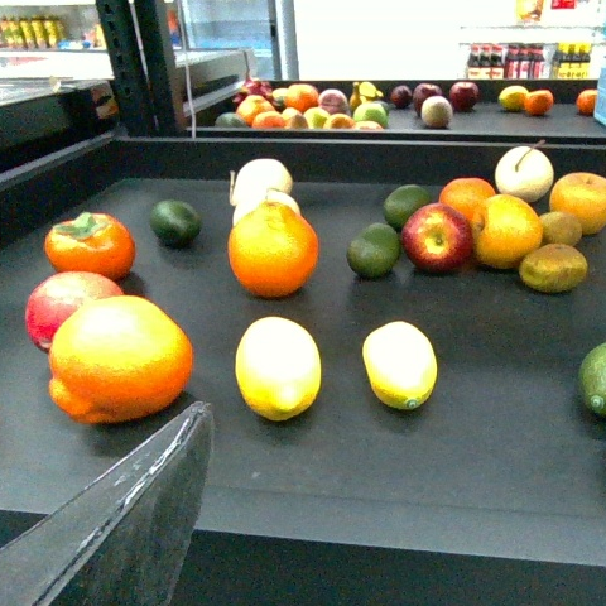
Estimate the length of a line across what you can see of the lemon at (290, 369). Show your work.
True size ≈ 6.7 cm
Endpoints: (235, 369), (321, 369)
Size in the image = 321 − 235 = 86 px
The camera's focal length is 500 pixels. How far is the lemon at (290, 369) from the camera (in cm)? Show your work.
Distance from the camera = focal length × true size / size in the image = 500 × 6.7 / 86 = 39.0 cm
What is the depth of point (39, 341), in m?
0.43
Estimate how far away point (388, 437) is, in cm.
38.5
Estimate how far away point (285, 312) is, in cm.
55.4
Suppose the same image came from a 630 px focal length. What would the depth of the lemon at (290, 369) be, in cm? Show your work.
Distance from the camera = focal length × true size / size in the image = 630 × 6.7 / 86 = 49.1 cm
